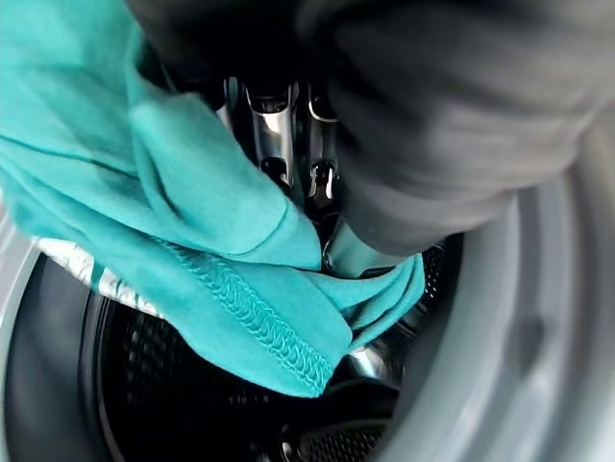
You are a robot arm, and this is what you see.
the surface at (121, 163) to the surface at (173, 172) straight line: 17 mm
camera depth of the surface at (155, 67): 70 mm
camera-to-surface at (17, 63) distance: 70 mm
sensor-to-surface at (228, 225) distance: 69 mm
